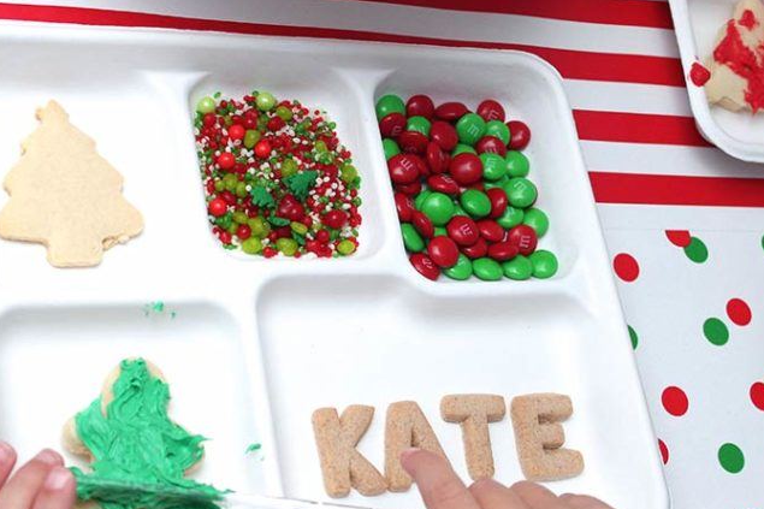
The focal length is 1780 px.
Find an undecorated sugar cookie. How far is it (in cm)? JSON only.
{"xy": [65, 195], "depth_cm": 66.1}
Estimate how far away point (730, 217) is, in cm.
78.1
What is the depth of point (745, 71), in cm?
80.4
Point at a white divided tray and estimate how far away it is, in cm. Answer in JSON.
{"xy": [264, 305], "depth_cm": 68.3}
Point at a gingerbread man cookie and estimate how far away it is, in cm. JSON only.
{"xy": [754, 40], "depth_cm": 81.4}
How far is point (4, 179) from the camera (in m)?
0.658
